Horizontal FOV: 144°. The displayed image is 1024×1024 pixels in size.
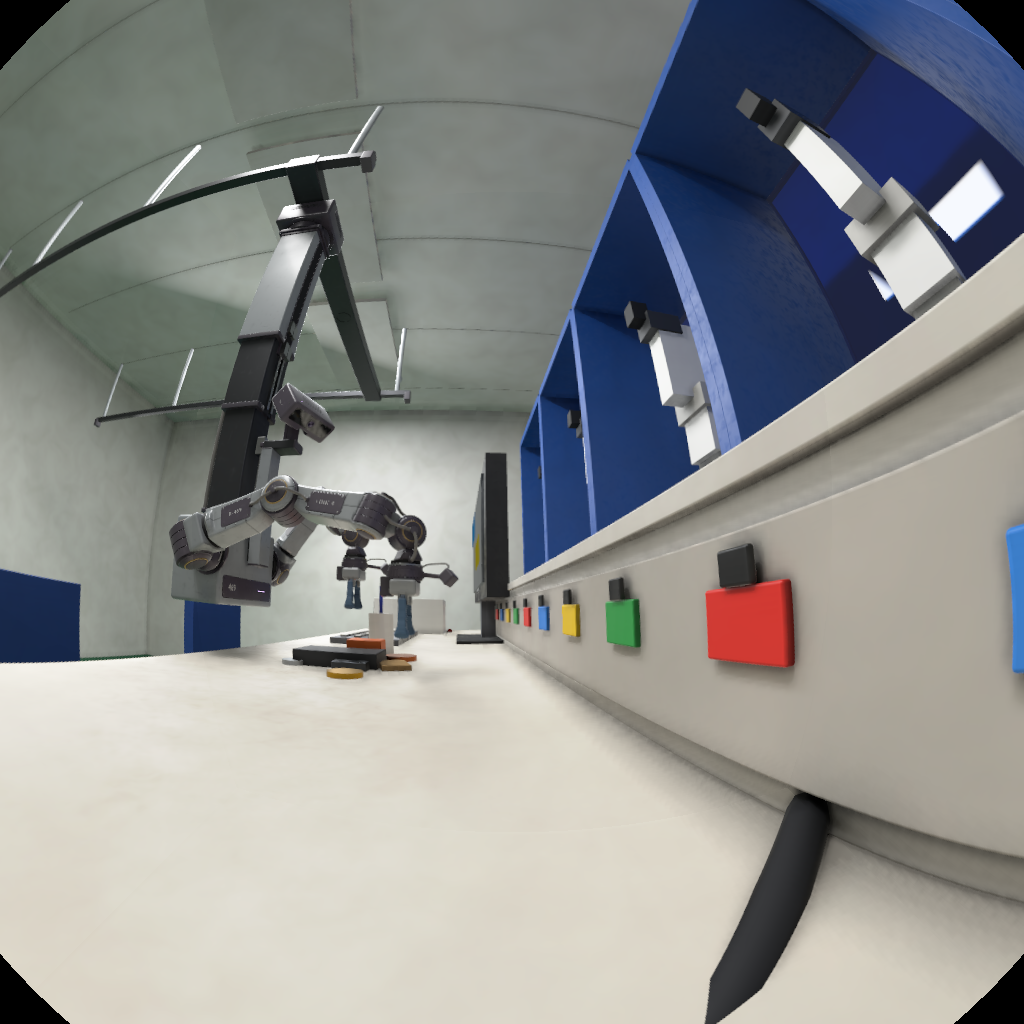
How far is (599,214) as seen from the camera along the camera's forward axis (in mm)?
2450

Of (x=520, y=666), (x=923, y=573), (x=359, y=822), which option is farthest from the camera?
(x=520, y=666)

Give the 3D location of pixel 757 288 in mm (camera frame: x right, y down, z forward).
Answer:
(776, -707, 991)

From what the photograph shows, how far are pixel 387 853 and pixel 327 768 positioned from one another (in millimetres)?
123

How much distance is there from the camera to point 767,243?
109.3 centimetres

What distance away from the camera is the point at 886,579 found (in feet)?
0.325

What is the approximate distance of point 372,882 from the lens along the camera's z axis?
4.41 inches

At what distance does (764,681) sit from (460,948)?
17.4 cm

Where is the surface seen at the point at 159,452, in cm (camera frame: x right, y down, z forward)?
(-549.9, -92.8, 464.2)

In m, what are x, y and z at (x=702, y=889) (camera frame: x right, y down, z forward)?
(0.074, 0.146, 0.097)

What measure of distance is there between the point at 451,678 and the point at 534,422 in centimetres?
320.6

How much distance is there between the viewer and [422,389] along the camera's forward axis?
4986 mm

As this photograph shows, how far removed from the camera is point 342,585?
4814mm

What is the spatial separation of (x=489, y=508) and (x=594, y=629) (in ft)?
2.839

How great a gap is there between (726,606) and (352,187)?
315.0 centimetres

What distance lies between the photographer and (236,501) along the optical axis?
70.2cm

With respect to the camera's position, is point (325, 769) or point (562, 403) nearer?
point (325, 769)

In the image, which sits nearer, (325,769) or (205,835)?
(205,835)

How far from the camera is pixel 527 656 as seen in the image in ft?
2.985

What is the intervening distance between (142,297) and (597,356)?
14.273 feet

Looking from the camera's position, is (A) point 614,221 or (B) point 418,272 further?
(B) point 418,272

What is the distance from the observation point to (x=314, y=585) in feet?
15.620

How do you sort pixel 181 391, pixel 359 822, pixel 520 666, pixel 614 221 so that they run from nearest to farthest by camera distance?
1. pixel 359 822
2. pixel 520 666
3. pixel 614 221
4. pixel 181 391
